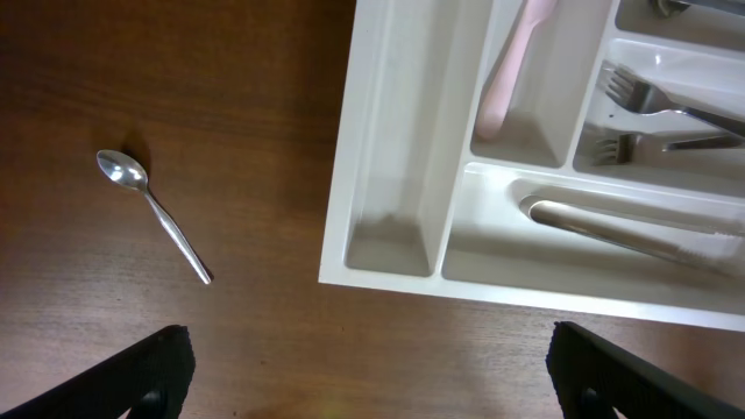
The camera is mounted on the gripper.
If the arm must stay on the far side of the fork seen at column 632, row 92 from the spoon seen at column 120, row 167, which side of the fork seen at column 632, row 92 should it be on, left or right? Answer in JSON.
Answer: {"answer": "right"}
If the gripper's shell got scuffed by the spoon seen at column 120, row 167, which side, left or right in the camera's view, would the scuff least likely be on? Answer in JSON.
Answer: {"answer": "right"}
